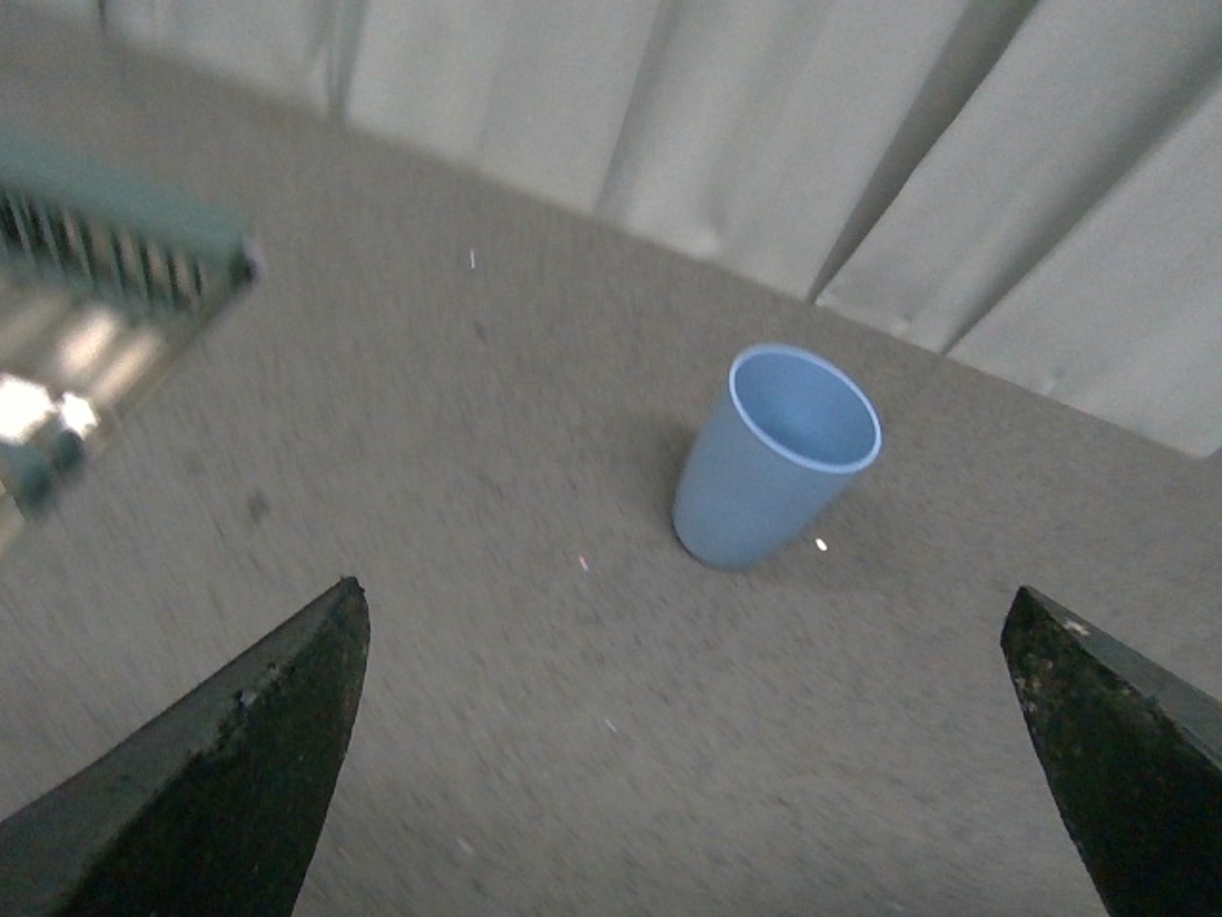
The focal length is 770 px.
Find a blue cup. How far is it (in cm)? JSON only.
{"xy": [791, 430], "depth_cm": 40.2}
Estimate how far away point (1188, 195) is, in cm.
49.9
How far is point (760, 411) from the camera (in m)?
0.397
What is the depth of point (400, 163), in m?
0.550
